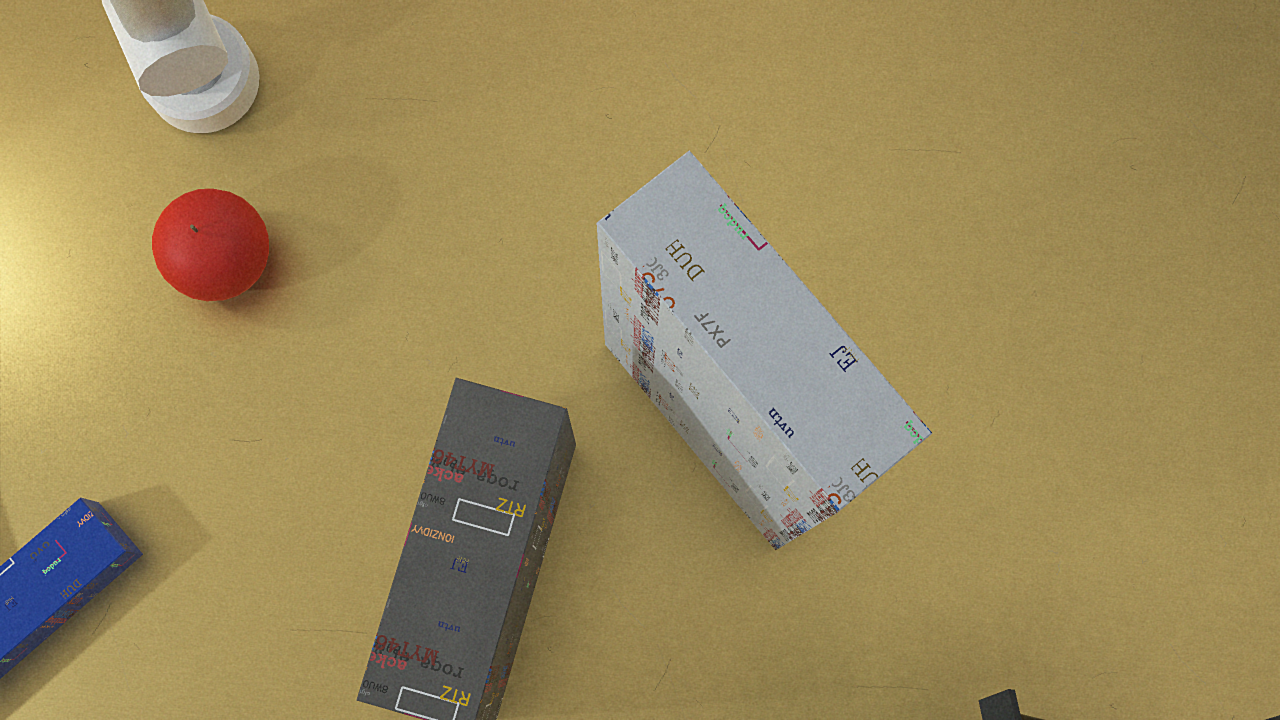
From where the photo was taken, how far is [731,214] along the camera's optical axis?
722 millimetres

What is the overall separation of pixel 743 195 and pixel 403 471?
30.6 cm

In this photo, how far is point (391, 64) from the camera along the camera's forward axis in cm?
105.5

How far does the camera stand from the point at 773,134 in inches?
41.25

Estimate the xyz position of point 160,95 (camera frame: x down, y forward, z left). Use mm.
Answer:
(-175, 969, 317)

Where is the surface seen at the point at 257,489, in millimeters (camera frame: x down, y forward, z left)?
(88, 996, 260)

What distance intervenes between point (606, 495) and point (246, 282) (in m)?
0.28

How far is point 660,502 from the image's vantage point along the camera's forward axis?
3.272 feet

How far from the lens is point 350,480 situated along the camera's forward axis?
998 mm

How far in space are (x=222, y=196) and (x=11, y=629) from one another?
0.31 metres

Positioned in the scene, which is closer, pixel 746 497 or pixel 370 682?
pixel 370 682

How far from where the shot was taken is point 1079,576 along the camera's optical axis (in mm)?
990

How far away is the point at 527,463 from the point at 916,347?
0.32 m

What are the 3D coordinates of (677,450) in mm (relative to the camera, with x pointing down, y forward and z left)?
(62, 1004, -26)

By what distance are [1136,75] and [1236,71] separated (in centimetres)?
7.3

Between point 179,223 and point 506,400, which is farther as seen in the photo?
point 179,223

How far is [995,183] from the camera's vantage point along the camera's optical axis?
104.2 centimetres

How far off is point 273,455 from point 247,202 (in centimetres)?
17.3

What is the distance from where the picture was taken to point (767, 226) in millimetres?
1035

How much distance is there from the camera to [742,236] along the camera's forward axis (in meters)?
0.72
